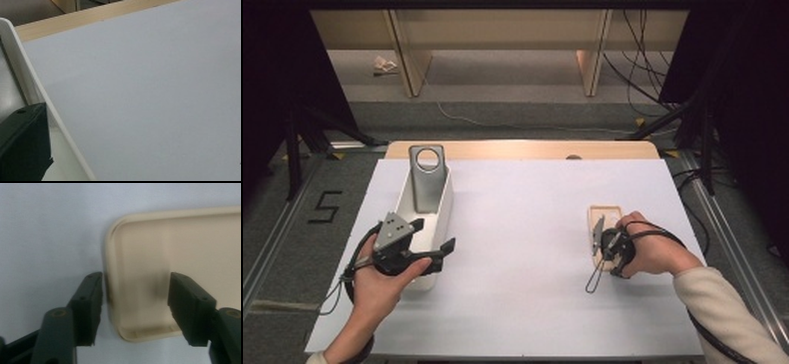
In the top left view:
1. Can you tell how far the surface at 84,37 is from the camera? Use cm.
40.9cm
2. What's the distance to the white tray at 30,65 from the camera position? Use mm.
189mm
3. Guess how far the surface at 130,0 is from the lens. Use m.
0.568m
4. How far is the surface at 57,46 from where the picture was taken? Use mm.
386mm
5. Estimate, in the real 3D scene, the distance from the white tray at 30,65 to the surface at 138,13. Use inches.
12.9in
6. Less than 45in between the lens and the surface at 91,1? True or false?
False
